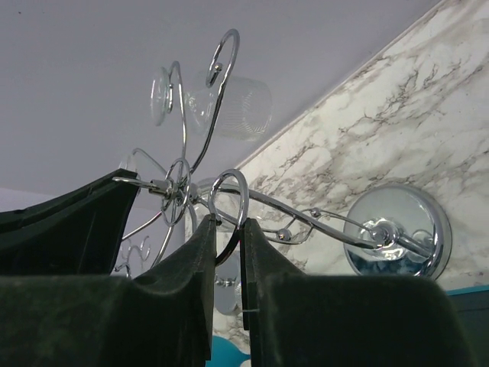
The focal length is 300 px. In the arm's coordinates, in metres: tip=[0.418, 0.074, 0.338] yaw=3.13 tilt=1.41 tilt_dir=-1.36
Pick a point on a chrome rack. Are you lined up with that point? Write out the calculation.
Chrome rack: at (397, 230)
Where the gripper would land if lowered vertically: (487, 273)
Error right in the image ~ -0.083 m
Error up in the image ~ 0.067 m
Image right, in the arm's axes = (cos(yaw), sin(yaw)) = (cos(3.13), sin(3.13)) = (-1.000, 0.012)
Image up, in the arm's axes = (-sin(yaw), cos(yaw)) = (-0.012, -1.000)
Move = error right * image right + error up * image up = -0.083 * (-1.000, 0.012) + 0.067 * (-0.012, -1.000) = (0.082, -0.068) m
Goal = tip + move = (0.418, 0.074) + (0.082, -0.068) = (0.500, 0.006) m
Distance to move = sqrt(0.082**2 + (-0.068)**2) = 0.107 m
Lined up (within 0.02 m)? 0.107 >= 0.02, so no
